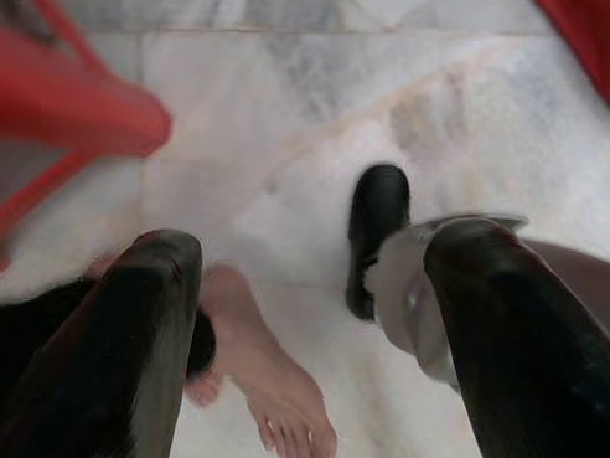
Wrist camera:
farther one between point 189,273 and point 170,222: point 170,222
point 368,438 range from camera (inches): 25
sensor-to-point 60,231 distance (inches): 25
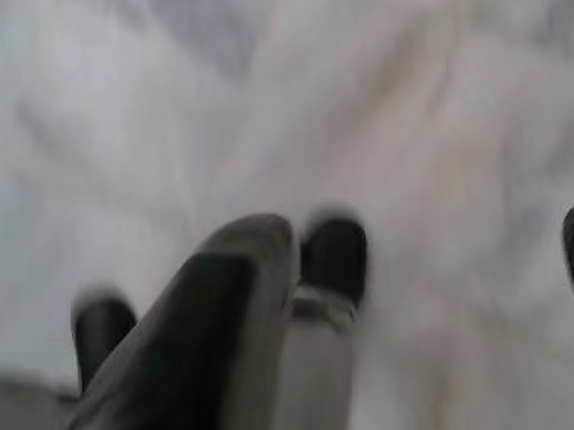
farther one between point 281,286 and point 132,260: point 132,260
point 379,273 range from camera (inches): 26
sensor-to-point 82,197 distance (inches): 28
